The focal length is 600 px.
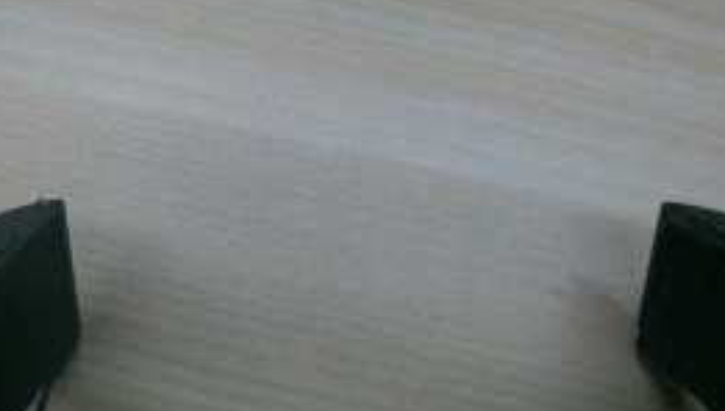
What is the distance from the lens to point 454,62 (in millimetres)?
128

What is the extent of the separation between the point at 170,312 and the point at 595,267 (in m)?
0.075

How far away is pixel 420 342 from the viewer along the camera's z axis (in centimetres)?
10.2

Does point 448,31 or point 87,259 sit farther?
point 448,31

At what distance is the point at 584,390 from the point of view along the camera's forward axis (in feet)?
0.334

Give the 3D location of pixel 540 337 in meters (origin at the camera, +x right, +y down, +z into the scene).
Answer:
(0.029, 0.022, 0.105)

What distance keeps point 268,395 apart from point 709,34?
0.395 ft

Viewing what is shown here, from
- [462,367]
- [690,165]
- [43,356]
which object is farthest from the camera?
[690,165]

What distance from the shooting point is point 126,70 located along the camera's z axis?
0.120 metres

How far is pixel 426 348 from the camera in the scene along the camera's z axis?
0.102 metres

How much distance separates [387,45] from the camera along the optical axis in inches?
5.06

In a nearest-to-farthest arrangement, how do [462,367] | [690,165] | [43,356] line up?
1. [43,356]
2. [462,367]
3. [690,165]

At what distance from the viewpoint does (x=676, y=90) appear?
0.130 meters

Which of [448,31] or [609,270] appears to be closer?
[609,270]

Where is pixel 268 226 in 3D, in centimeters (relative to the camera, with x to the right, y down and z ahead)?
(-1.7, 0.4, 10.8)

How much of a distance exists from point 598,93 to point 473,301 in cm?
5.4

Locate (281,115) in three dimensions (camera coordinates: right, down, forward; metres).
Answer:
(-0.016, -0.018, 0.119)

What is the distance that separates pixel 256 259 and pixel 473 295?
0.038 meters

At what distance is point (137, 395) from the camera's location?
0.308 feet

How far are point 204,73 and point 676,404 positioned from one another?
0.339 ft

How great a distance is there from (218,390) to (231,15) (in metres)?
0.079

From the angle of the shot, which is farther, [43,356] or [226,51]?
[226,51]

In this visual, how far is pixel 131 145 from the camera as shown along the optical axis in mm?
113
